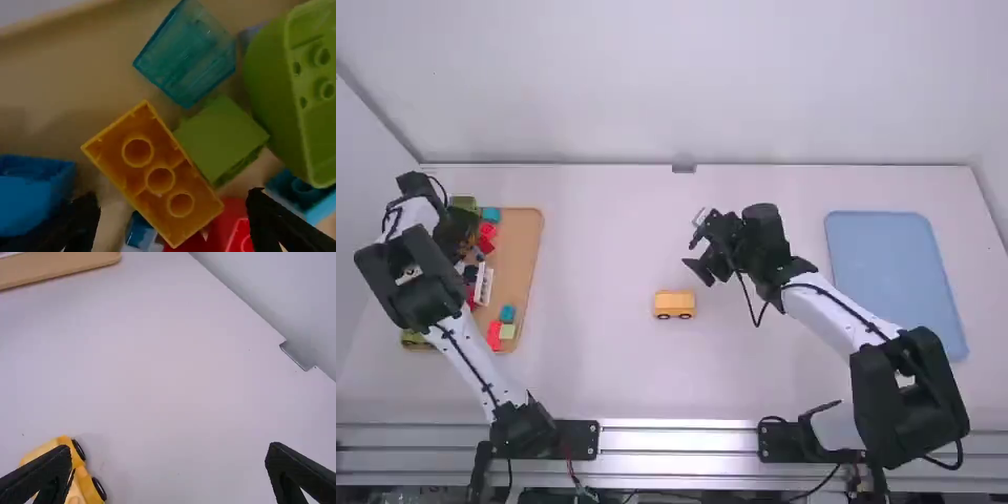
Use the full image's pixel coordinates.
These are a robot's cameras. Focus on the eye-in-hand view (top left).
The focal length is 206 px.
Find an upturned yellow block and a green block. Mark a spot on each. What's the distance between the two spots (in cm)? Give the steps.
Upturned yellow block: at (149, 180), depth ≈ 9.2 cm
Green block: at (223, 139), depth ≈ 9.2 cm
Difference in the image plane ≈ 3.8 cm
Depth difference = 9.2 - 9.2 = 0.0 cm
Distance = √(difference in the image plane² + depth difference²) = √(3.8² + 0.0²) = 3.8 cm
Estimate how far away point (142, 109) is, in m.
0.086
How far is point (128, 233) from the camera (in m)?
0.105
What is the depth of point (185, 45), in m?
0.088
